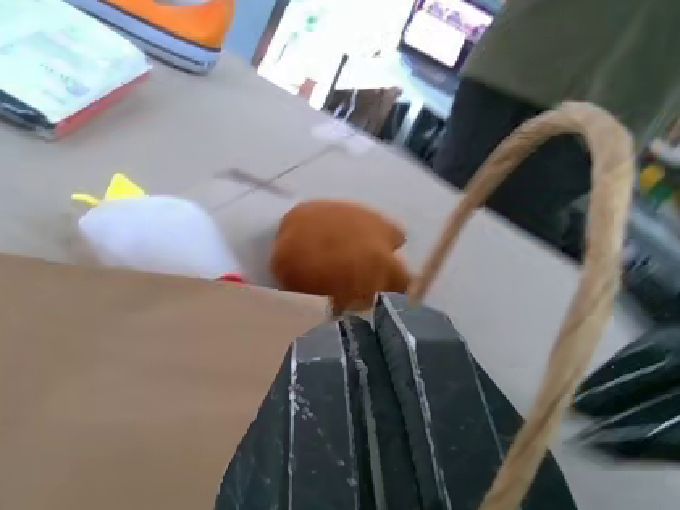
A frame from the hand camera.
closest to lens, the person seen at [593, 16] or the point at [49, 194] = the point at [49, 194]
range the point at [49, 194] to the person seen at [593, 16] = 85.2 centimetres
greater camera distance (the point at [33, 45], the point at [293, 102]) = the point at [293, 102]
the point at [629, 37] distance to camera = 94.9 centimetres
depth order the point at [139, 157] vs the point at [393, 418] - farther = the point at [139, 157]
